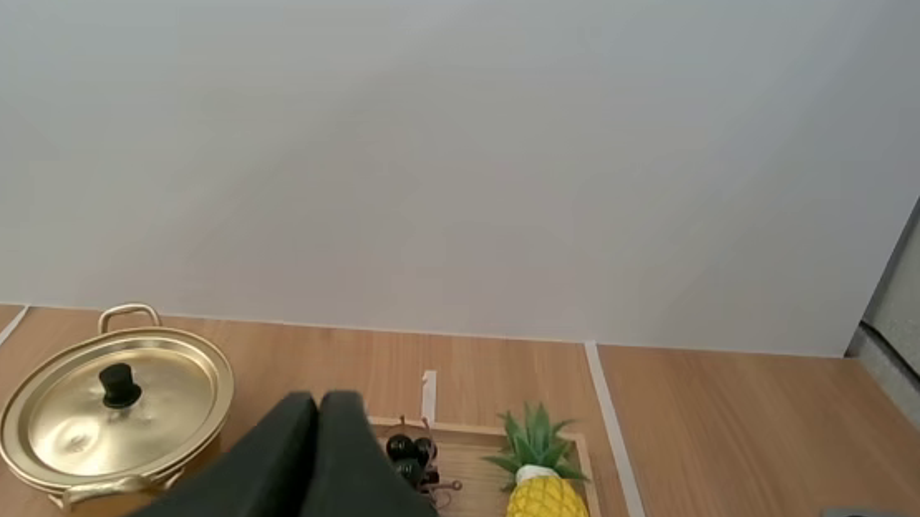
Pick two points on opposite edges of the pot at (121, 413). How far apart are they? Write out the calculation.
Real size ≈ 16.5 cm
Edges: (33, 486), (207, 343)
Size in the image = sqrt((207 - 33)^2 + (486 - 343)^2) = 225 px
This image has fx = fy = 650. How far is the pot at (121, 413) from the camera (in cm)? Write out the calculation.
Depth = focal length * real size / size in the image = 650 * 16.5 / 225 = 47.7 cm
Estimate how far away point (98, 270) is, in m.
0.684
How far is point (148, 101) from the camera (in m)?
0.577
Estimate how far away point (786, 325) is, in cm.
63.8
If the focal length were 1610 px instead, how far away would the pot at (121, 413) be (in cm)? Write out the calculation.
Depth = focal length * real size / size in the image = 1610 * 16.5 / 225 = 118.1 cm
